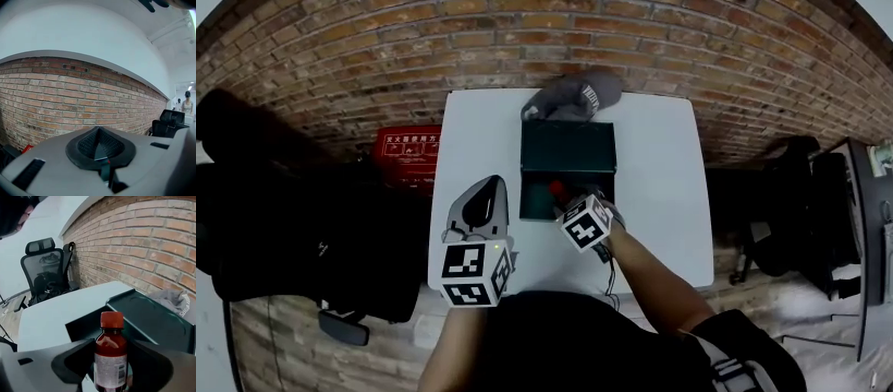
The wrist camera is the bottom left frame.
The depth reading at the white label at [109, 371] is 2.3 inches.
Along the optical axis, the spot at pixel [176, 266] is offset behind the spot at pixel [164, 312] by 2.1 inches.
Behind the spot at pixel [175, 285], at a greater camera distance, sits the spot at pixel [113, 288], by 8.3 inches.
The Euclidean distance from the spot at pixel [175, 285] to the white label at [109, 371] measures 15.7 inches.
